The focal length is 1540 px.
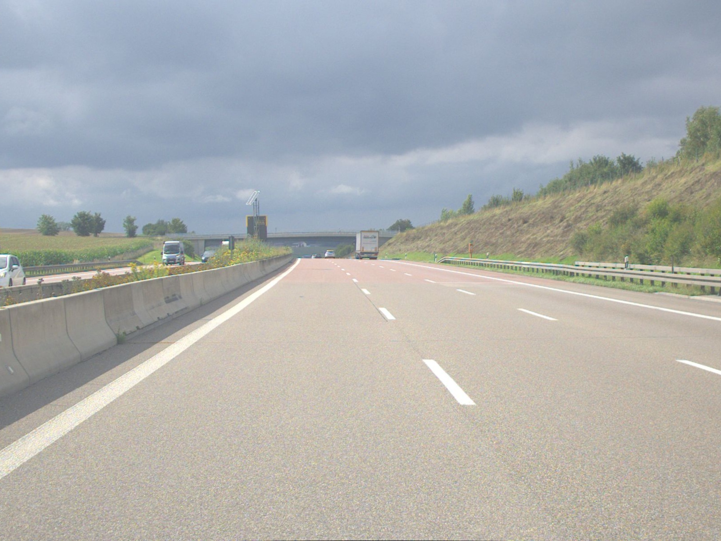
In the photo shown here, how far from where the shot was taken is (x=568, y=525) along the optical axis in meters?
8.61

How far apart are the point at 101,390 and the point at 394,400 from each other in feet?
10.2

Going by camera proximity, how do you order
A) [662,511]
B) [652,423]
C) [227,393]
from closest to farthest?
1. [662,511]
2. [652,423]
3. [227,393]

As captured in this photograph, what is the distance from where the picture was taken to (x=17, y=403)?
14628 mm

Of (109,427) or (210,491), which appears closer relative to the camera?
(210,491)

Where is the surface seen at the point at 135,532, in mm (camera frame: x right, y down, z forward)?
(-1202, 1394, 8274)

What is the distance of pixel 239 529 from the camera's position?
841 centimetres

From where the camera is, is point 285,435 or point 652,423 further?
point 652,423

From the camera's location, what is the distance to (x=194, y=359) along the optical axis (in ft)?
67.4

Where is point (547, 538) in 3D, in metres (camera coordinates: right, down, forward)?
(1.00, 1.42, 8.26)

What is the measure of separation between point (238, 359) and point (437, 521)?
12.3 metres

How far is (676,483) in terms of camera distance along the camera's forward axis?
10281mm

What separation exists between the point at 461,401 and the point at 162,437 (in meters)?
4.10

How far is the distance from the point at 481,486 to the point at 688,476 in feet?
4.91

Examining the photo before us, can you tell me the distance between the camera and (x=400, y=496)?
31.3 ft

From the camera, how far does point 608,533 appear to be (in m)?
8.39

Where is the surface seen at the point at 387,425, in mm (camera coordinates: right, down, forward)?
(231, 1335, 13400)

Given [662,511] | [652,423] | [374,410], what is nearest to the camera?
[662,511]

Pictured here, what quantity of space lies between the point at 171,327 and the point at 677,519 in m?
19.9

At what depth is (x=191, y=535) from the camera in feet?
27.0

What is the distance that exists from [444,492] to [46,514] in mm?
2533

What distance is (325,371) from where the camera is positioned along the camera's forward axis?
1903 cm

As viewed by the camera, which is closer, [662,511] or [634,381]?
[662,511]
